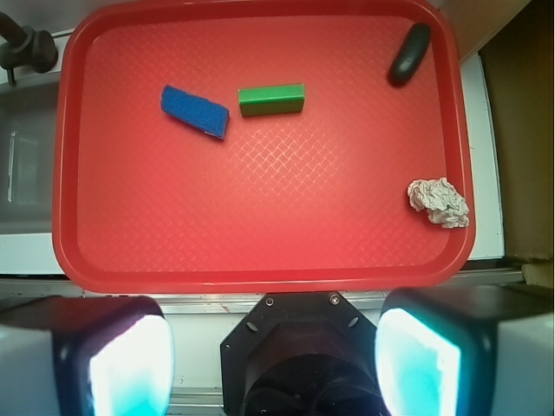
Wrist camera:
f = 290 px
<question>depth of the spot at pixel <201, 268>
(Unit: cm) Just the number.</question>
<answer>28.5</answer>
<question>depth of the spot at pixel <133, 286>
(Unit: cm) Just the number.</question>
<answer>27.2</answer>
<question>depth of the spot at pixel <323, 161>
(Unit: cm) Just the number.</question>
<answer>29.1</answer>
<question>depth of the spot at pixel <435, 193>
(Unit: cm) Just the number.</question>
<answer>26.2</answer>
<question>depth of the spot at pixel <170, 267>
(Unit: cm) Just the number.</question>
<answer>28.6</answer>
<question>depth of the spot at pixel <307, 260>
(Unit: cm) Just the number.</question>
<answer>28.4</answer>
